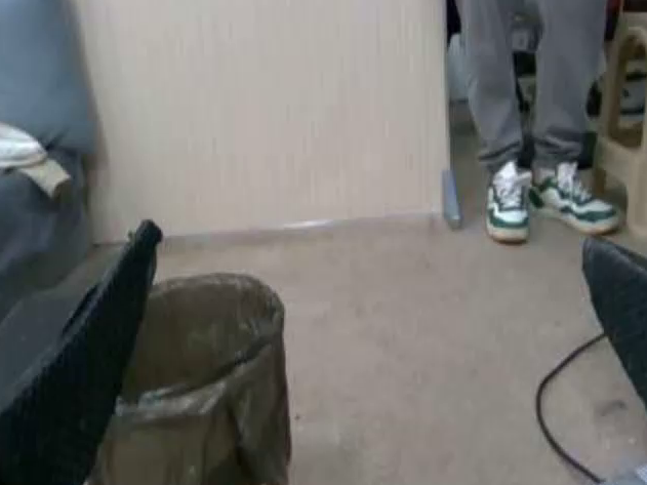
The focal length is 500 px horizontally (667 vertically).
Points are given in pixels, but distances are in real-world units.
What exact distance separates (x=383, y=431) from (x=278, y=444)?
284mm

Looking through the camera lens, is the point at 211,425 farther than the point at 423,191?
No

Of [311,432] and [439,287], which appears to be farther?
[439,287]

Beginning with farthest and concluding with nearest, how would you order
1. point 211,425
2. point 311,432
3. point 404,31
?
point 404,31 > point 311,432 > point 211,425

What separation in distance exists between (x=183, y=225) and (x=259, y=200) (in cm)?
26.9

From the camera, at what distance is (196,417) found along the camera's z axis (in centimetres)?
46.6

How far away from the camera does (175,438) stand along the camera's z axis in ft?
1.607

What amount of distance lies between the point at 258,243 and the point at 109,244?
55.6 centimetres

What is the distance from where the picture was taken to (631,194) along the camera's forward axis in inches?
50.07

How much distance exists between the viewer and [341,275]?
1.285 m

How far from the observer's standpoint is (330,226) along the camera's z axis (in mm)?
1583

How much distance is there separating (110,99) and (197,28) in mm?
334

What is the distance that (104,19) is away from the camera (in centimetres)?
151.1

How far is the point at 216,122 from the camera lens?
155.4 cm

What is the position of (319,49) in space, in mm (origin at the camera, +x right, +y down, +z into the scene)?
(-12, -420, 1467)

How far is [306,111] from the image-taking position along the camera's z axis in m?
1.516

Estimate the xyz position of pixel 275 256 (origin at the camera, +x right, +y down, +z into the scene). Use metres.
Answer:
(-0.138, 0.032, 1.442)

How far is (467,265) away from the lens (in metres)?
1.240

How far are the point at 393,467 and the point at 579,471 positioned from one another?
0.255 meters

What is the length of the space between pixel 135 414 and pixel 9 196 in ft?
3.421

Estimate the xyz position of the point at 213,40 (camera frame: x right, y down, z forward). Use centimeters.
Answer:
(-32.4, -44.7, 149.2)

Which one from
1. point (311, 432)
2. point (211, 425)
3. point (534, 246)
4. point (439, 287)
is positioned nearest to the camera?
point (211, 425)

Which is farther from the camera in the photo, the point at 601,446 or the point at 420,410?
the point at 420,410
